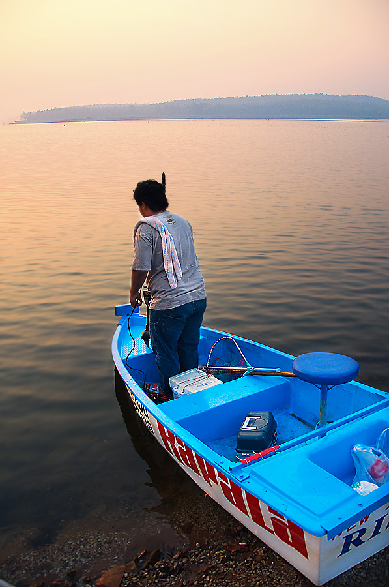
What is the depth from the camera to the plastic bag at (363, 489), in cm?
372.9
